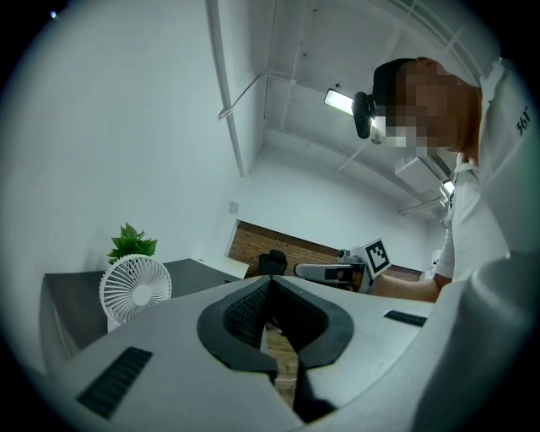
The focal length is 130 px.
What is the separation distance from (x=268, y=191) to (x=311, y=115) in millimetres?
1561

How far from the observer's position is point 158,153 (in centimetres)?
52.1

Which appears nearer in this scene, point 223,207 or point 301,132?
point 223,207

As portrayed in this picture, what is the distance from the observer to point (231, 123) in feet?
3.58

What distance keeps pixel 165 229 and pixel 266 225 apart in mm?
1605

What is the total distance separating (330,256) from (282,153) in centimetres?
234.8

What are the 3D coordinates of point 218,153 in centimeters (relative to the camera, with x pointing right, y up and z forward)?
(-50.5, 62.8, 117.1)

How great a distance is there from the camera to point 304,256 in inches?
89.80

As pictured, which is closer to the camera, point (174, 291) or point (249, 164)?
point (174, 291)

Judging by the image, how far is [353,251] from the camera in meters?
0.24

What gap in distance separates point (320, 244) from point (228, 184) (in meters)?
1.86

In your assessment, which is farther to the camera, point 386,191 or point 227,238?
point 386,191

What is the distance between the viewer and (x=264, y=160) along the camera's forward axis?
2.48m

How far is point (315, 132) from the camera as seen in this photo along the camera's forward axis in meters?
2.07

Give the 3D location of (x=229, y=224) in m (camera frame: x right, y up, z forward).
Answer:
(-0.668, -0.151, 2.085)

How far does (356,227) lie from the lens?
91.80 inches

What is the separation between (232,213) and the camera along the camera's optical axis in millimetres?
2136

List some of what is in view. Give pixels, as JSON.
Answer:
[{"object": "fan", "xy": [136, 290]}]
